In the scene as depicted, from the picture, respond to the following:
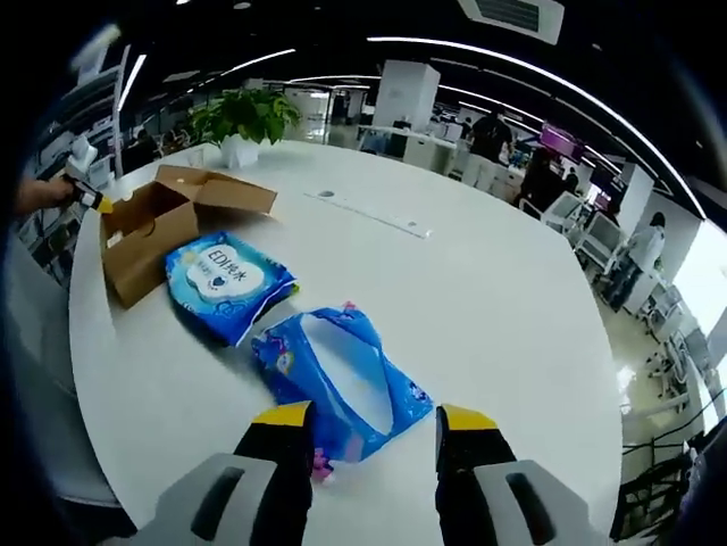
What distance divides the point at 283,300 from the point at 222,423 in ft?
0.491

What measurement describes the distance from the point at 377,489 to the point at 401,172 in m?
0.883

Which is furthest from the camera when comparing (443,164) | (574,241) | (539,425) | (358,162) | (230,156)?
(443,164)

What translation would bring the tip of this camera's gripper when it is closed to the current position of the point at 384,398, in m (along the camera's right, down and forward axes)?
(-0.005, 0.009, 0.010)

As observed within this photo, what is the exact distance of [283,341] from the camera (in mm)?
162

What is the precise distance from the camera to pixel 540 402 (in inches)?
7.93

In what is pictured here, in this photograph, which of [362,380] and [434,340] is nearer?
[362,380]

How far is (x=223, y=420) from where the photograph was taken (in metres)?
0.149

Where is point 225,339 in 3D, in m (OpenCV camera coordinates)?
(-0.125, 0.039, 0.173)

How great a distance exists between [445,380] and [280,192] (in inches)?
20.08

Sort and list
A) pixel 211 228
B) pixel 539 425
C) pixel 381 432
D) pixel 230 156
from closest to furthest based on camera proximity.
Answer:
pixel 381 432
pixel 539 425
pixel 211 228
pixel 230 156

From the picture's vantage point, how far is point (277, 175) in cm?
59.3

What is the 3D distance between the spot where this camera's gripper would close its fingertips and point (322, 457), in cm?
7.0

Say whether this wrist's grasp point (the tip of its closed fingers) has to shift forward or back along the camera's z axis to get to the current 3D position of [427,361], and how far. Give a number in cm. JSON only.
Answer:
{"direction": "forward", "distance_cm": 10.2}

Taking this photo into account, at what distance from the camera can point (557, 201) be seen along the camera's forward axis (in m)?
1.622

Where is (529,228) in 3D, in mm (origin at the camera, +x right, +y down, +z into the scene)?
(509, -214, 645)

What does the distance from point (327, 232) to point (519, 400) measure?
1.185ft

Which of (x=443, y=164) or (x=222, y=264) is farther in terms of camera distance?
(x=443, y=164)

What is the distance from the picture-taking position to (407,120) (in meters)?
4.263

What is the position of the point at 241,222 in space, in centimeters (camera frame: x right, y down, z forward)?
(-23.8, -12.8, 37.2)

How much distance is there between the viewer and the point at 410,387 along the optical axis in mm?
156

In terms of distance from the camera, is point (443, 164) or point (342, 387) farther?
point (443, 164)

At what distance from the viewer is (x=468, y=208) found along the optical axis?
24.29 inches

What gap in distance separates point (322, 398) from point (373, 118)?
6025mm

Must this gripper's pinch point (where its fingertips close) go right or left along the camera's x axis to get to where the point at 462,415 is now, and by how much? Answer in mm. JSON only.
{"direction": "right", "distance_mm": 28}

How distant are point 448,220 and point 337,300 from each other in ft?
1.187

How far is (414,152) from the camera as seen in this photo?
107.90 inches
